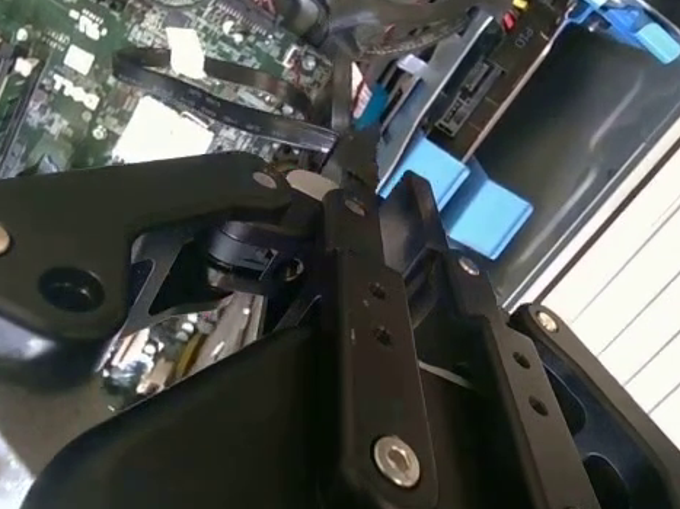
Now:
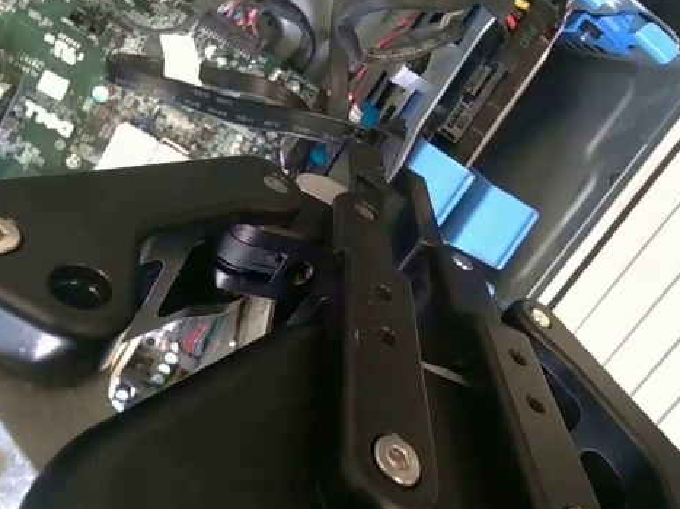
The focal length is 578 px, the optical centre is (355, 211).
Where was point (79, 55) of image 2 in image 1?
[102, 31]
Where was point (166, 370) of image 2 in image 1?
[189, 327]
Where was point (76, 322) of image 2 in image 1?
on the gripper
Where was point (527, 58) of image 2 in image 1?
[525, 56]
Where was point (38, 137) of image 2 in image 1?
[66, 109]
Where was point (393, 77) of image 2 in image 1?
[401, 63]
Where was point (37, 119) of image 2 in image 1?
[64, 92]
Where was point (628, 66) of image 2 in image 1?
[640, 55]
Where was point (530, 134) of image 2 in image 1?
[541, 117]
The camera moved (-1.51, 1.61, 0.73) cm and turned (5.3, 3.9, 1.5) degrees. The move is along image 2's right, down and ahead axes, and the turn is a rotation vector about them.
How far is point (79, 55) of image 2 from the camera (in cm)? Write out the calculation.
Match in image 1: (102, 31)
Lens distortion: small
With the camera's turn undone = (102, 31) rotated by (-5.3, -3.9, -1.5) degrees = (56, 90)
Disparity in y = 90 - 55 = 35 px
Pixels from centre = 90 - 211 = -121 px
Depth = (focal length * move down - pixels from centre * move ahead) / disparity = (578 * 1.61 - (-121) * 0.73) / 35 = (930.58 - (-88.33)) / 35 = 1018.91 / 35 = 29.1 cm
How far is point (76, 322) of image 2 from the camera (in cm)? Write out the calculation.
Match in image 1: it moves with the camera, so can't triangulate
Estimated depth: about 6.4 cm
